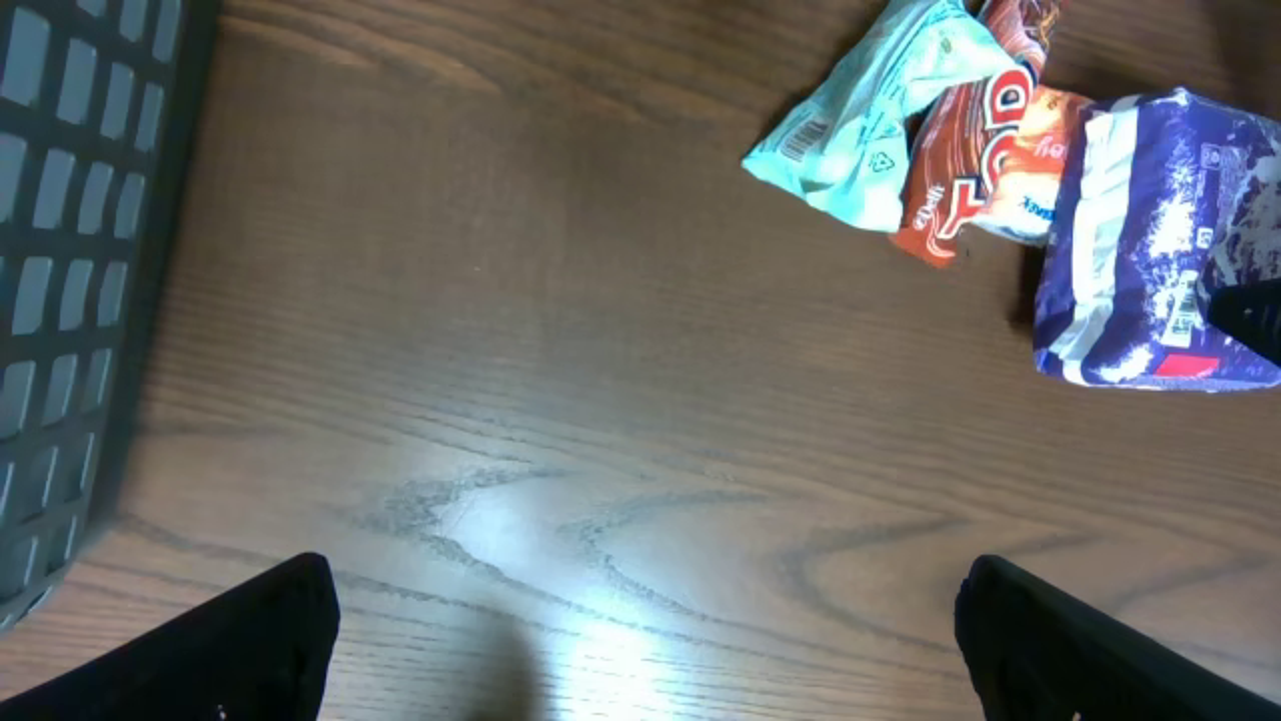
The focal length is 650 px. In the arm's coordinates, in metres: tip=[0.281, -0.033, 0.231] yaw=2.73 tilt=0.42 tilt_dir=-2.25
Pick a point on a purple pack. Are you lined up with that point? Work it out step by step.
Purple pack: pixel (1167, 217)
Where the gripper would land: (586, 400)
Offset right in the picture ≈ 0.268 m
Offset up in the picture ≈ 0.094 m
Picture right, in the arm's axes = (cos(yaw), sin(yaw)) = (cos(2.73), sin(2.73)) = (-0.916, 0.400)
Picture up, in the arm's axes = (-sin(yaw), cos(yaw)) = (-0.400, -0.916)
Move = offset right × picture right + offset up × picture up = 0.268 × (-0.916, 0.400) + 0.094 × (-0.400, -0.916) = (-0.283, 0.021) m
New position = tip + move = (0.281, -0.033) + (-0.283, 0.021) = (-0.002, -0.012) m
Length of the move = √((-0.283)² + 0.021²) = 0.284 m
Lined up (within 0.02 m)? 0.284 ≥ 0.02, so no
